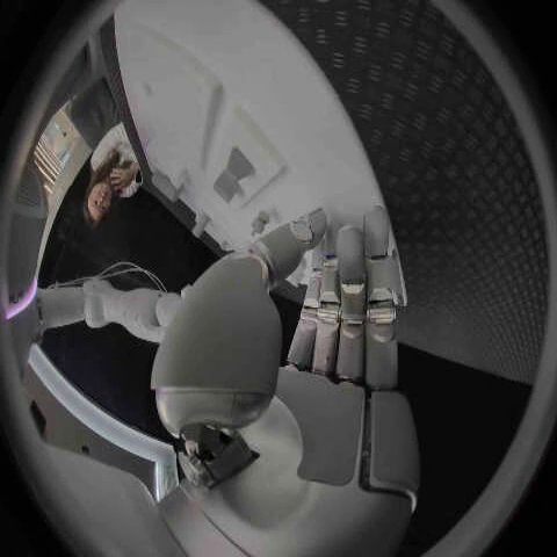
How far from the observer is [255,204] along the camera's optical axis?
17.1 cm

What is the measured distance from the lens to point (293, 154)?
0.314 feet

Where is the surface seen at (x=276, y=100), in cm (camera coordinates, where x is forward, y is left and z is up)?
(7.0, 0.3, 8.2)

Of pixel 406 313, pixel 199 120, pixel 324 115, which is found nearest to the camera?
pixel 324 115

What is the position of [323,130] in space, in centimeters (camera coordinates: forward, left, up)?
(7.3, -2.3, 6.6)

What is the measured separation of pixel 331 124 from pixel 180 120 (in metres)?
0.147

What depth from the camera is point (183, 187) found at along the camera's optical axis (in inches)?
10.11

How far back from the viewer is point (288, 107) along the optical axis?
7.0cm

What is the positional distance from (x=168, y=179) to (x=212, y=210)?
0.372 feet

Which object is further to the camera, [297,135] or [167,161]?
[167,161]

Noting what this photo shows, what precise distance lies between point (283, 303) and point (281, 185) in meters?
1.035

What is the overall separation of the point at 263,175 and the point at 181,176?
0.584ft

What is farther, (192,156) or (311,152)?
(192,156)

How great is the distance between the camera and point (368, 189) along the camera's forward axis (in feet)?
0.280

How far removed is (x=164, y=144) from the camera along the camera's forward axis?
0.507 feet

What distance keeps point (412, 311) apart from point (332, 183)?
145mm

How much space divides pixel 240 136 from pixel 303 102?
0.174 ft

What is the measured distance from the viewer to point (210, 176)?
0.170 m

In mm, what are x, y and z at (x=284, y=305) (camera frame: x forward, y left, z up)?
(1129, -25, -150)

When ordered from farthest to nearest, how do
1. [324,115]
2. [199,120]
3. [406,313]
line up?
1. [406,313]
2. [199,120]
3. [324,115]

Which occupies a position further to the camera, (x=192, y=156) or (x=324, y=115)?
(x=192, y=156)

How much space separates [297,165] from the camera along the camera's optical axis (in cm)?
10.1

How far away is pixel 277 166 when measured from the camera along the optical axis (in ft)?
0.339
